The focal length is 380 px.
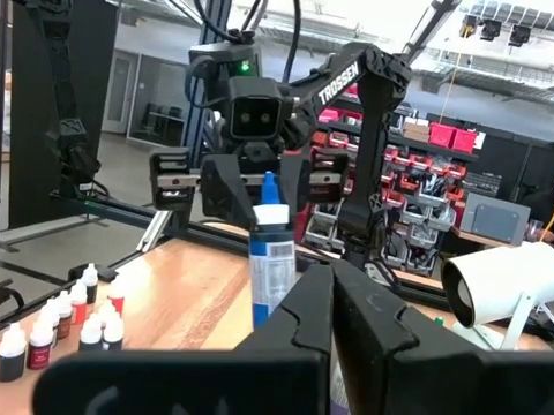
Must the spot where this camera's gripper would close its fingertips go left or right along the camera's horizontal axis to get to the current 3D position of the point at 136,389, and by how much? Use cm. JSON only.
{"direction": "left", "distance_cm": 2.9}

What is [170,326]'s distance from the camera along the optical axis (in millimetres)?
455

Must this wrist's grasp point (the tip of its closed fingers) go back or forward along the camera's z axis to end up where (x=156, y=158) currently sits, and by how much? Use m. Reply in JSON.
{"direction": "forward", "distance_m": 0.218}

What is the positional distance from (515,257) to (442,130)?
1.804 metres

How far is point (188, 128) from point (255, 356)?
71.3cm

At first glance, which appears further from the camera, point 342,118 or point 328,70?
point 342,118

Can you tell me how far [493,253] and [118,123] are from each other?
15.138 feet

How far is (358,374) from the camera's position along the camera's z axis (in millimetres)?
75

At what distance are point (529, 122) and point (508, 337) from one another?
180.88 inches

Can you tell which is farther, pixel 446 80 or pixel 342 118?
pixel 446 80

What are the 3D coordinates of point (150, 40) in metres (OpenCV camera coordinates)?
(-1.425, -1.887, 4.283)

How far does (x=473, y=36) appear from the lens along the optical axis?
3.573 metres

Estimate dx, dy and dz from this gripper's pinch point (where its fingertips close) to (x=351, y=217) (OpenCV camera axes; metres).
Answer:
(0.124, -0.001, 0.586)

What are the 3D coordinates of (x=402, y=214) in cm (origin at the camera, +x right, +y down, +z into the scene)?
(76.0, 4.6, 222.9)

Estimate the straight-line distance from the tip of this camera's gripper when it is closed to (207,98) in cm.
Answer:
31.5

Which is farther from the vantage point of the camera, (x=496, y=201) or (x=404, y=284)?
(x=496, y=201)

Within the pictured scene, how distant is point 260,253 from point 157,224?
463 mm

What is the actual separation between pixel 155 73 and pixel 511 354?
4773 millimetres

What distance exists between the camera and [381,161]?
2.255 ft

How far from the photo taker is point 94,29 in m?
2.447

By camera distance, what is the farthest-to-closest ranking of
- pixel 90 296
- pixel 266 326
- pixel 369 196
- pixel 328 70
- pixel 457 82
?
pixel 457 82 > pixel 369 196 > pixel 328 70 > pixel 90 296 > pixel 266 326

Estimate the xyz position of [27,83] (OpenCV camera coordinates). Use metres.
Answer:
(-1.443, -0.718, 2.215)

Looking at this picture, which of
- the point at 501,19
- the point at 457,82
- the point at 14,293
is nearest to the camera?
the point at 14,293

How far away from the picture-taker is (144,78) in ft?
14.292

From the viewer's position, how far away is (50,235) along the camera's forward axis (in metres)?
2.753

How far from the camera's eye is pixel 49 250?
2.532 m

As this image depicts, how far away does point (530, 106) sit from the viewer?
13.559ft
